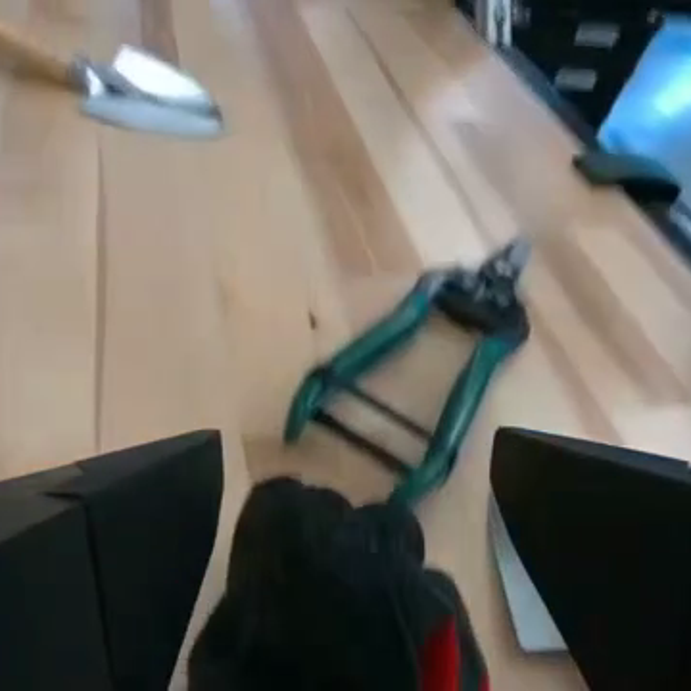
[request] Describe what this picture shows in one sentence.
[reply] A slightly blurry view over a wooden surface shows green-handled pruning shears near dark gripper jaws, with a small metal trowel at the top left.
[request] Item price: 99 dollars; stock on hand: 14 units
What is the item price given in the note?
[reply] The item price is 99 dollars.
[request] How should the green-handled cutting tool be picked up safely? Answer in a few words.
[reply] By the handles, away from the blades.
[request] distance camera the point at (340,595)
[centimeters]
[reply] Roughly 11.1 cm.
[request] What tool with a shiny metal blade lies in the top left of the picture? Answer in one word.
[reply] Trowel
